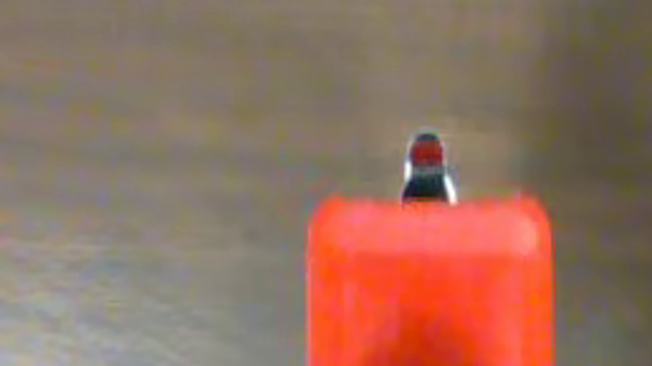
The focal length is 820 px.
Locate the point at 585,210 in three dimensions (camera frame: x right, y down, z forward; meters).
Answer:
(0.042, 0.004, 0.128)

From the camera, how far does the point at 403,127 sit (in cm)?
13.3

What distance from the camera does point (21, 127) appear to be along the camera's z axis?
14.5 centimetres

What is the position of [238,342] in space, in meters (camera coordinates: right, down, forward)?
(-0.014, 0.027, 0.140)

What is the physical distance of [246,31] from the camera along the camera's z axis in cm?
13.8

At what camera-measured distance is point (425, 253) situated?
0.072 meters

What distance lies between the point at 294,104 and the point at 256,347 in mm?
41

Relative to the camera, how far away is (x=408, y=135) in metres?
0.133

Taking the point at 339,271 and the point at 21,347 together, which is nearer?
the point at 339,271

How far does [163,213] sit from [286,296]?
0.082 ft

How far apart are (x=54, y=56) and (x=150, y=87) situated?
1.7 cm

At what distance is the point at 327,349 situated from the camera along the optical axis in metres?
0.074

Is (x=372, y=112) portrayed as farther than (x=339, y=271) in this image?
Yes

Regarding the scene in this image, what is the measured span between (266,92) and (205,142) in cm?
1.3

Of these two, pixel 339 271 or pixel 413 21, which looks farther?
pixel 413 21

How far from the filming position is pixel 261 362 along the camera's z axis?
139 mm

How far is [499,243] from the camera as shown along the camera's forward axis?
71mm

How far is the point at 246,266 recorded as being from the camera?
0.139 m

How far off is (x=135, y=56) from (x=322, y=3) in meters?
0.032

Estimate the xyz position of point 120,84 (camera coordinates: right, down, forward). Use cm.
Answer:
(-3.3, -1.6, 14.2)
